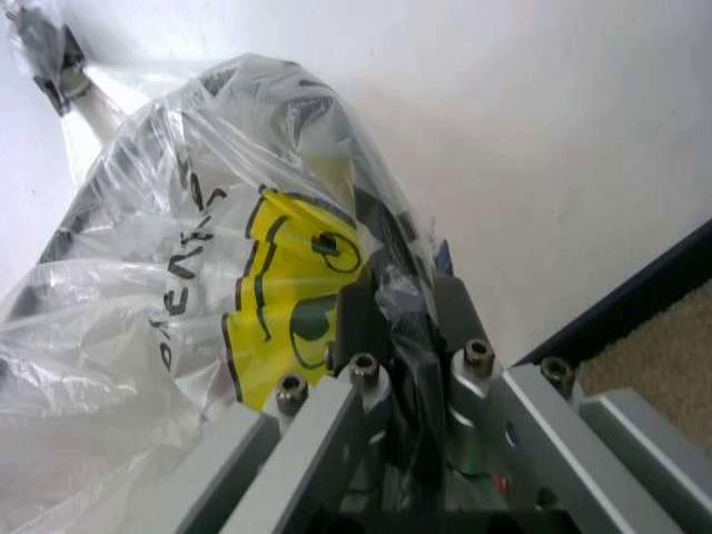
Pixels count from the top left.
Checking: how far is the spot at <58, 35> from my camera right now? 33.6 cm
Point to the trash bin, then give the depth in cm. not in view
How far into the scene is the spot at <40, 47>, counting from the camera? 33.5 cm
Can the camera see the garbage bag right now? Reply YES or NO. YES
